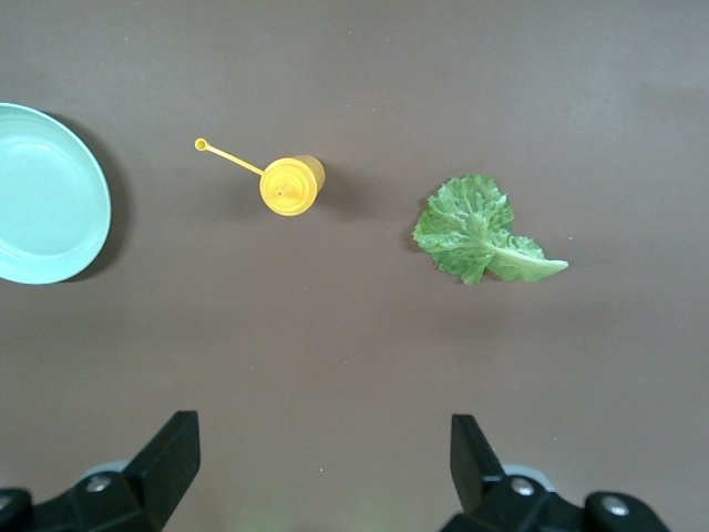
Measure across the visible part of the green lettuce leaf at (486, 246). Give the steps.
Actual size ≈ 13.8 cm
Edge pixels: (437, 192), (515, 279)
Size in the image = √((515 − 437)² + (279 − 192)²) = 117 px
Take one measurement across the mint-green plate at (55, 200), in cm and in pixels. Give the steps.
Actual size ≈ 18.3 cm
Edge pixels: (55, 120), (55, 282)
Size in the image = 282 − 120 = 162 px
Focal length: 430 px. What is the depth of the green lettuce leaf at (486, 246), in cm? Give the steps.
Depth = focal length × actual size / size in the image = 430 × 13.8 / 117 = 50.7 cm
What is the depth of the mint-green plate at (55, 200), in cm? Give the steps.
Depth = focal length × actual size / size in the image = 430 × 18.3 / 162 = 48.6 cm
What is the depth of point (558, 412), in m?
0.576
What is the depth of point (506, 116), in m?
0.474
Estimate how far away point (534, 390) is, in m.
0.567
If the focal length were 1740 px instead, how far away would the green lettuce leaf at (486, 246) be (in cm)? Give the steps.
Depth = focal length × actual size / size in the image = 1740 × 13.8 / 117 = 205.2 cm
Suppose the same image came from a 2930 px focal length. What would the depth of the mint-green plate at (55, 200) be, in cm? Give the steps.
Depth = focal length × actual size / size in the image = 2930 × 18.3 / 162 = 331.0 cm
